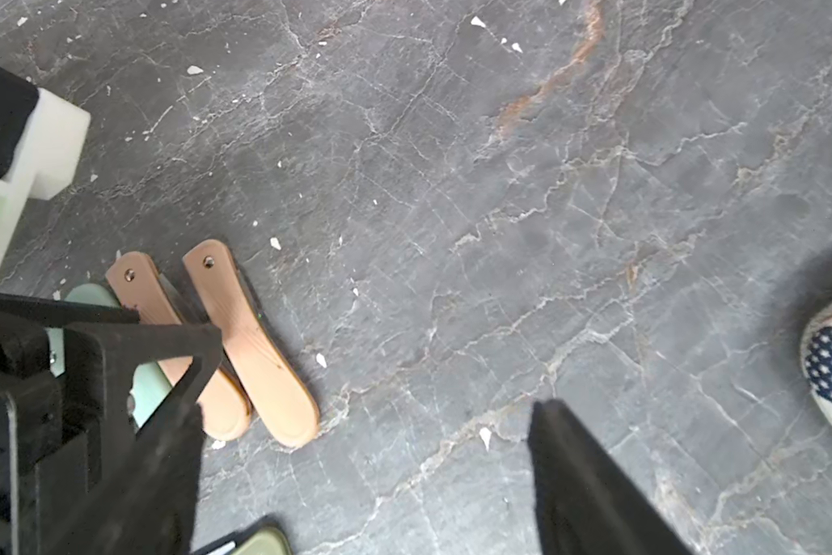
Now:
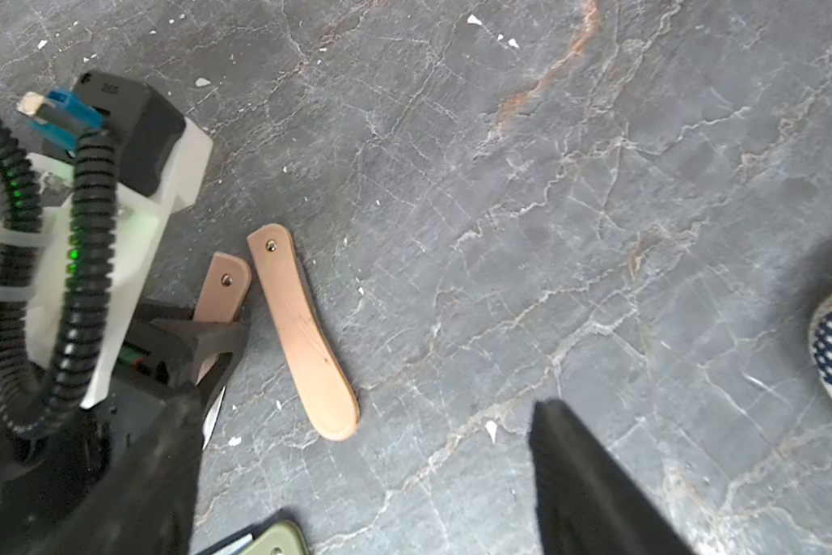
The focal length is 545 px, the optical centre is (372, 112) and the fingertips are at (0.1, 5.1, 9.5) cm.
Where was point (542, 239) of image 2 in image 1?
[540, 246]
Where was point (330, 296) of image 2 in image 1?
[323, 297]
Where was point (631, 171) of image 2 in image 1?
[631, 181]
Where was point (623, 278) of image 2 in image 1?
[620, 287]
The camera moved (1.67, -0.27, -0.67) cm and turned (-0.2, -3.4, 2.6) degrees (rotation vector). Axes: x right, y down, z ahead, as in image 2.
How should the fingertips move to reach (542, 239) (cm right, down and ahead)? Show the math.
Match in image 1: (540, 246)
Lens distortion: small
Corrected for the turn = (540, 246) rotated by (0.2, 3.4, -2.6) degrees = (582, 238)
Parallax in x = 582 - 542 = 40 px
Pixels from centre = 582 - 372 = 210 px
Depth = (focal length · move right - pixels from centre · move ahead) / parallax = (545 · 1.67 - 210 · (-0.67)) / 40 = (910.15 - (-140.7)) / 40 = 1050.85 / 40 = 26.3 cm
Right of the camera ≈ 8.2 cm
Down from the camera ≈ 5.7 cm
From the fingertips = (right, down, depth) - fingertips = (8.2, 5.7, 26.3) - (0.1, 5.1, 9.5) = (8.1, 0.6, 16.8) cm
Between the fingers? no
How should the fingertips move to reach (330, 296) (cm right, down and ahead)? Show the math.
Match in image 1: (323, 297)
Lens distortion: small
Corrected for the turn = (323, 297) rotated by (0.2, 3.4, -2.6) degrees = (364, 296)
Parallax in x = 364 - 330 = 34 px
Pixels from centre = 364 - 372 = -8 px
Depth = (focal length · move right - pixels from centre · move ahead) / parallax = (545 · 1.67 - (-8) · (-0.67)) / 34 = (910.15 - 5.36) / 34 = 904.79 / 34 = 26.6 cm
Right of the camera ≈ -2.0 cm
Down from the camera ≈ 8.4 cm
From the fingertips = (right, down, depth) - fingertips = (-2.0, 8.4, 26.6) - (0.1, 5.1, 9.5) = (-2.1, 3.3, 17.1) cm
Between the fingers? no
